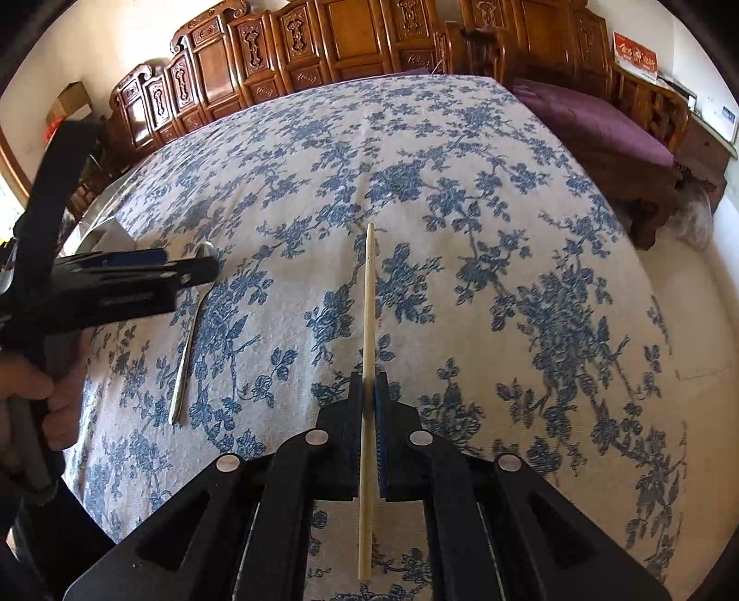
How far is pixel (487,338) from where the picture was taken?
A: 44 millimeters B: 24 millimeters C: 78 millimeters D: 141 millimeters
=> D
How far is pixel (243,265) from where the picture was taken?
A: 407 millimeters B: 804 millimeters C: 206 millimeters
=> C
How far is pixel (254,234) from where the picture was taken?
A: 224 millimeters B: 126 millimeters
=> A
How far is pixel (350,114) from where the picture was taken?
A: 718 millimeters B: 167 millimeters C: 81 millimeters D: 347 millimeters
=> D
